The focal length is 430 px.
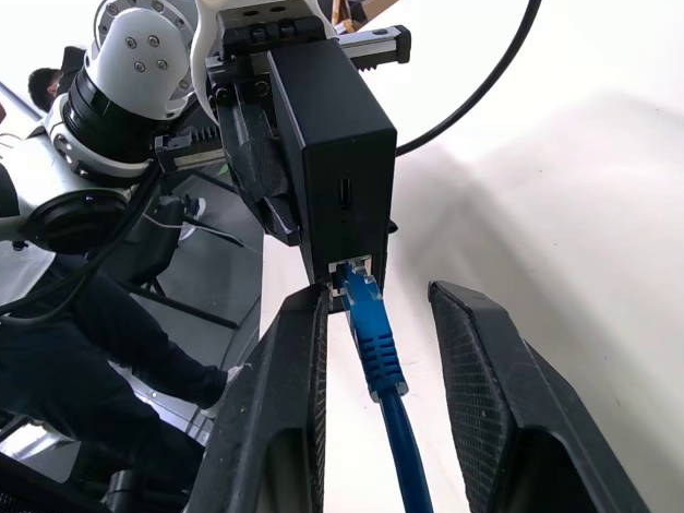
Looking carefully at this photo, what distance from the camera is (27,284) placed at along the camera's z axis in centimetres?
75.6

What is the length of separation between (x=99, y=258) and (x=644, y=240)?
0.289m

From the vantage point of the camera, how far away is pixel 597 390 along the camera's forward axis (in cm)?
15.8

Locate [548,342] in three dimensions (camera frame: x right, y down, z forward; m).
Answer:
(0.086, 0.036, 0.180)

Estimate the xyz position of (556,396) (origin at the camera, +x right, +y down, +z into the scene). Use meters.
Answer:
(0.030, 0.020, 0.061)

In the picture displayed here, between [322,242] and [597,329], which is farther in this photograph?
[597,329]

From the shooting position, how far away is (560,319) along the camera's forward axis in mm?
184

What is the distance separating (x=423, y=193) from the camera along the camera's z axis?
286 mm

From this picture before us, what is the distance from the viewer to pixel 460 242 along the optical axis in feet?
0.797

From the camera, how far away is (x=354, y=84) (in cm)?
10.1

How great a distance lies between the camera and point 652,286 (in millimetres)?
170

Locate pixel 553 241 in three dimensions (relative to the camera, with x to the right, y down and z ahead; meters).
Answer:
(0.102, -0.007, 0.209)

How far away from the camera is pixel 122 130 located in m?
0.224

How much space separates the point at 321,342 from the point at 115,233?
0.780 ft

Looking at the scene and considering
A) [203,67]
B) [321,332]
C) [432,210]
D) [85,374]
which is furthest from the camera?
[85,374]

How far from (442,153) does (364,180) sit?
0.220m

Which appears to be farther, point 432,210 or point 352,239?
point 432,210

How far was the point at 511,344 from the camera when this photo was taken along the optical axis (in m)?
0.069

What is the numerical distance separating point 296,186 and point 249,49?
0.050 m

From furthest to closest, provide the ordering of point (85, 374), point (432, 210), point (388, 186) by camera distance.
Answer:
point (85, 374)
point (432, 210)
point (388, 186)

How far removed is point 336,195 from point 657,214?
0.542ft

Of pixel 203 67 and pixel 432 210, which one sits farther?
pixel 432 210

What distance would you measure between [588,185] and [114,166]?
0.832 ft
